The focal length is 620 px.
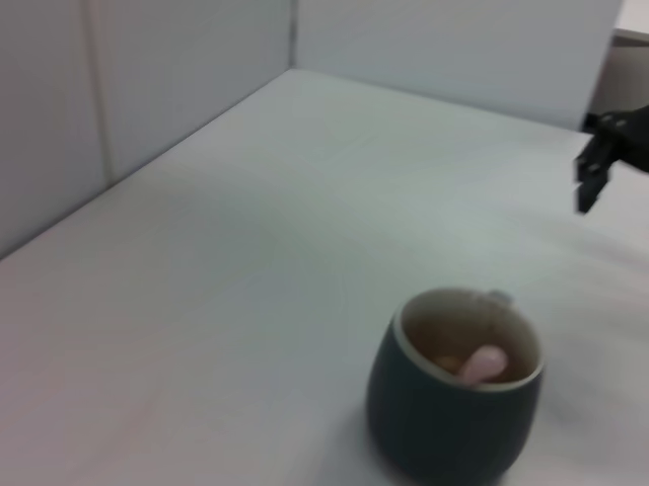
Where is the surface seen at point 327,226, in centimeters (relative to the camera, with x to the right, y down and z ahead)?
(0.9, -1.7, 55.9)

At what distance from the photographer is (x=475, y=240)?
0.562 metres

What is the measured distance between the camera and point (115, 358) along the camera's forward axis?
40.6 cm

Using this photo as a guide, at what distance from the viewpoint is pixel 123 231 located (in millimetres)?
523

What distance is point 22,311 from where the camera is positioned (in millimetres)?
434

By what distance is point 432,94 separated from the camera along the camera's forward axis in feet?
2.745

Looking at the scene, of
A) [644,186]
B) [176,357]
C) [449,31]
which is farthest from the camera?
[449,31]

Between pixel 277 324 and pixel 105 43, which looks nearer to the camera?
pixel 277 324

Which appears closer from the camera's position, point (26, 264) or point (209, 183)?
point (26, 264)

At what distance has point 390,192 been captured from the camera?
620 mm

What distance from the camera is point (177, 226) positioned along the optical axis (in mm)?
537

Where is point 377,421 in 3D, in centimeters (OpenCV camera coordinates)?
(3.4, 10.0, 34.9)

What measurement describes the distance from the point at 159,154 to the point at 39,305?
0.241 m

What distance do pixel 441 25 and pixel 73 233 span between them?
0.521 meters

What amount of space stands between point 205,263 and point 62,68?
185 millimetres

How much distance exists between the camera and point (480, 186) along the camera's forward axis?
2.122 ft

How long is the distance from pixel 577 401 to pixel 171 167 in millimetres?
420

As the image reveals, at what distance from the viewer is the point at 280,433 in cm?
36.9

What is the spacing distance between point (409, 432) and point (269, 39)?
0.589 meters

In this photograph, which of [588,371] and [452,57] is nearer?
[588,371]

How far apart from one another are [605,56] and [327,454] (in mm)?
619

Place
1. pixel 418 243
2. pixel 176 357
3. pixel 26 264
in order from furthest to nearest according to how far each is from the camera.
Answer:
pixel 418 243, pixel 26 264, pixel 176 357

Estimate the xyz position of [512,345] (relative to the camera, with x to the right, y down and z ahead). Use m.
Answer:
(0.109, 0.056, 0.347)
